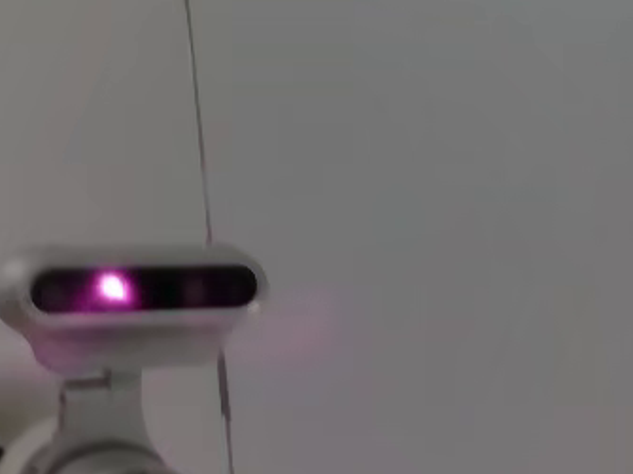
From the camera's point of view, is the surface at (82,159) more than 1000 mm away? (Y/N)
N
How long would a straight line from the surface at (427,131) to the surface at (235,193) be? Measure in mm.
130
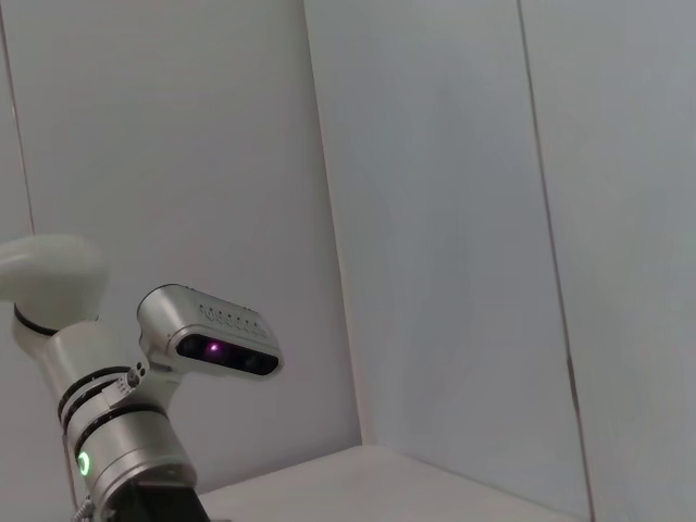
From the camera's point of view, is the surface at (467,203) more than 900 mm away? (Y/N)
N
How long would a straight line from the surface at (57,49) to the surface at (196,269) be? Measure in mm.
268
